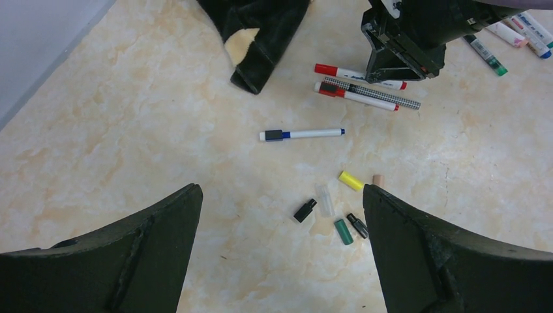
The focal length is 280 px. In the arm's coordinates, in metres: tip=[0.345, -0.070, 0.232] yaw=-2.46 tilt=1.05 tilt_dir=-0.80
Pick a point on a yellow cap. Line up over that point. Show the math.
Yellow cap: pixel (346, 178)
Going straight down, the gripper lands at: (307, 200)
Gap right in the picture ≈ 0.050 m
Gap up in the picture ≈ 0.027 m
Picture right, in the arm's axes = (cos(yaw), sin(yaw)) = (cos(-2.46), sin(-2.46)) = (-0.777, -0.630)
Picture up, in the arm's axes = (-sin(yaw), cos(yaw)) = (0.630, -0.777)
Move = gap right · picture right + gap up · picture up = 0.050 · (-0.777, -0.630) + 0.027 · (0.630, -0.777) = (-0.022, -0.052) m
New position = tip + move = (0.345, -0.070) + (-0.022, -0.052) = (0.323, -0.122) m
Length of the move = √((-0.022)² + (-0.052)²) = 0.056 m
Lined up before the move (within 0.02 m)? 0.056 ≥ 0.02, so no
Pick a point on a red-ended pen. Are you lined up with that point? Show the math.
Red-ended pen: pixel (325, 88)
Going straight down, the gripper lands at: (307, 200)
Gap right in the picture ≈ 0.028 m
Gap up in the picture ≈ 0.147 m
Picture right, in the arm's axes = (cos(yaw), sin(yaw)) = (cos(-2.46), sin(-2.46)) = (-0.777, -0.630)
Picture up, in the arm's axes = (-sin(yaw), cos(yaw)) = (0.630, -0.777)
Move = gap right · picture right + gap up · picture up = 0.028 · (-0.777, -0.630) + 0.147 · (0.630, -0.777) = (0.071, -0.132) m
New position = tip + move = (0.345, -0.070) + (0.071, -0.132) = (0.416, -0.202) m
Length of the move = √(0.071² + (-0.132)²) = 0.150 m
Lined up (within 0.02 m)? 0.150 ≥ 0.02, so no
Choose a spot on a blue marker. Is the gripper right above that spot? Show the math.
Blue marker: pixel (275, 135)
Going straight down, the gripper lands at: (307, 200)
Gap right in the picture ≈ -0.038 m
Gap up in the picture ≈ 0.085 m
Picture right, in the arm's axes = (cos(yaw), sin(yaw)) = (cos(-2.46), sin(-2.46)) = (-0.777, -0.630)
Picture up, in the arm's axes = (-sin(yaw), cos(yaw)) = (0.630, -0.777)
Move = gap right · picture right + gap up · picture up = -0.038 · (-0.777, -0.630) + 0.085 · (0.630, -0.777) = (0.083, -0.042) m
New position = tip + move = (0.345, -0.070) + (0.083, -0.042) = (0.428, -0.112) m
Length of the move = √(0.083² + (-0.042)²) = 0.093 m
Lined up (within 0.02 m)? 0.093 ≥ 0.02, so no
